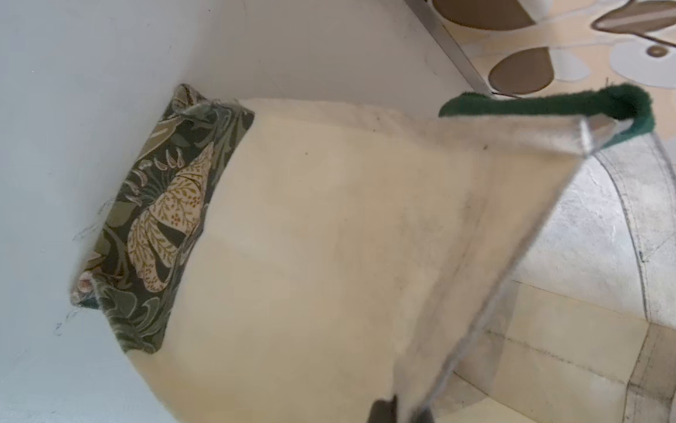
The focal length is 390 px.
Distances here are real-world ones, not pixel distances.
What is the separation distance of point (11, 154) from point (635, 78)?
0.481m

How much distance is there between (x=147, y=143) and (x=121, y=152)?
13 millimetres

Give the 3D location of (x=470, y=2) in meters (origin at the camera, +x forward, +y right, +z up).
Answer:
(0.361, 0.130, 0.191)

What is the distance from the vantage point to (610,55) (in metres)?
0.339

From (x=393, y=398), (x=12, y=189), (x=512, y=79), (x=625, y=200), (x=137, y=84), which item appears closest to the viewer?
(x=393, y=398)

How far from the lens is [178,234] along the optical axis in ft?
0.757

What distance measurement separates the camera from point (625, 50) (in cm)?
32.5

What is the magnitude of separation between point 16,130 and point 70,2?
0.065 metres

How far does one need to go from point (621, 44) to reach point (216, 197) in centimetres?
36.5

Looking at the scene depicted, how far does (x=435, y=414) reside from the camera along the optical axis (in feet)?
0.743

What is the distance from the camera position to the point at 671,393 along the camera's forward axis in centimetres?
19.4

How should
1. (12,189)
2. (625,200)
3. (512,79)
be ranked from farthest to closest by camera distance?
(512,79), (12,189), (625,200)

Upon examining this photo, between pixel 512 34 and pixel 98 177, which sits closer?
pixel 98 177

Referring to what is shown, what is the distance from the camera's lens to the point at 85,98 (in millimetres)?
228

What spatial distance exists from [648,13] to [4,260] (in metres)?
0.452

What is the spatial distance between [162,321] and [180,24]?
0.160m

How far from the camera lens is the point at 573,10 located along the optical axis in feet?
1.031

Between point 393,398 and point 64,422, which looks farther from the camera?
point 64,422

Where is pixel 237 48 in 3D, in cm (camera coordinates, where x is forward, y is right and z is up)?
(27.0, -6.3, 10.1)

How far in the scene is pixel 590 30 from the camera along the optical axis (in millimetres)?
324

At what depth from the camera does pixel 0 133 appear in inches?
8.34

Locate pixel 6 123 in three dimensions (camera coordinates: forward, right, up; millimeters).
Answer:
(213, -153, 40)

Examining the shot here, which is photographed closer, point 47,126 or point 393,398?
point 393,398
